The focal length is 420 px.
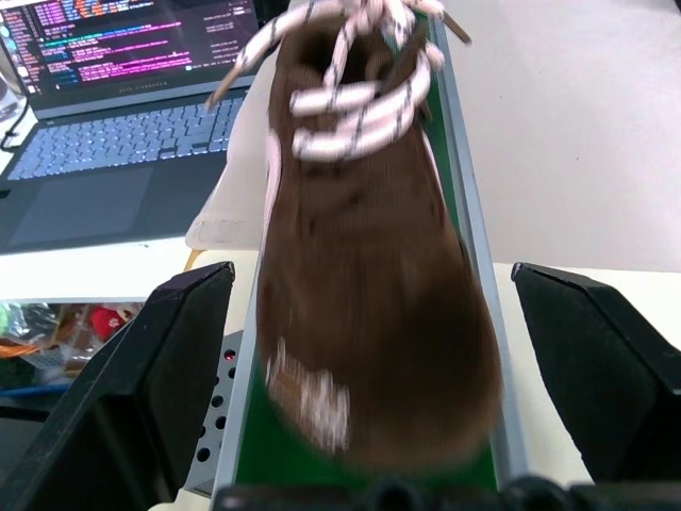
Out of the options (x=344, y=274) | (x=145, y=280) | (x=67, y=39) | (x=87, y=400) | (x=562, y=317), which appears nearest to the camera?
(x=87, y=400)

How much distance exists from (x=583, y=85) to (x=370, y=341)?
0.297 metres

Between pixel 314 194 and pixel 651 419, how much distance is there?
0.093m

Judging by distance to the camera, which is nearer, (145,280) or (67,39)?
(145,280)

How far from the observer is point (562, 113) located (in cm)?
29.0

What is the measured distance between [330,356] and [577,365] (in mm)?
55

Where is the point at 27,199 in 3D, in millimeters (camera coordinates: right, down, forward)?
(-322, -59, 423)

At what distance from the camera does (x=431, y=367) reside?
0.342ft

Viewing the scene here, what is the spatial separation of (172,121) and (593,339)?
0.472 metres

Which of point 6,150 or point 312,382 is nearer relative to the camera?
point 312,382

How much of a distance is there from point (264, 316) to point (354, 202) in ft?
0.137

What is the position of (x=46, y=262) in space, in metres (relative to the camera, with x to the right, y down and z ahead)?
(-0.265, 0.004, 0.372)

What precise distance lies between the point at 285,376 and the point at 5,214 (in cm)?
45.1

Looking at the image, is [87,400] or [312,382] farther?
[312,382]

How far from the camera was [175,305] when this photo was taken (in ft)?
0.244

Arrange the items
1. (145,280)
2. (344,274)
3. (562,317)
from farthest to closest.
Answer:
(145,280)
(344,274)
(562,317)

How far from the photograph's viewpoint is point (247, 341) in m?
0.135

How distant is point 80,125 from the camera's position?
0.482 metres

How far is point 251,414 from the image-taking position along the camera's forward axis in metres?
0.120

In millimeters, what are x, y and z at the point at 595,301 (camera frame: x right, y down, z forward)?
(46, 8, 76)

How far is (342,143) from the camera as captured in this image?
0.128 meters

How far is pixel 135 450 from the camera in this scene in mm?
64

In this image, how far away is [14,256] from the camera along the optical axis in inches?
15.05
